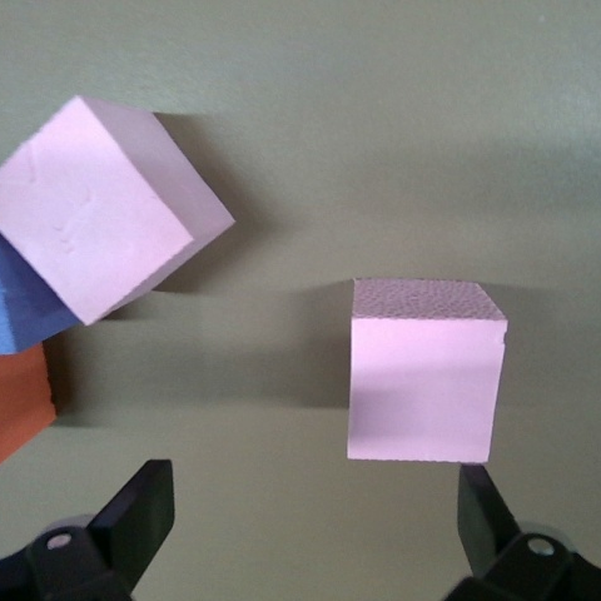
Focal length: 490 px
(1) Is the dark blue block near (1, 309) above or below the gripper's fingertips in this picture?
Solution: above
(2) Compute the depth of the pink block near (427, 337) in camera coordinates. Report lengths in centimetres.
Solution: 18.8 centimetres
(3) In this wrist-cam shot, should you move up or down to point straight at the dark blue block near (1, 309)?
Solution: up
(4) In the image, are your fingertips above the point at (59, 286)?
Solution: no
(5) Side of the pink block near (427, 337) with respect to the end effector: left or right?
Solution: right
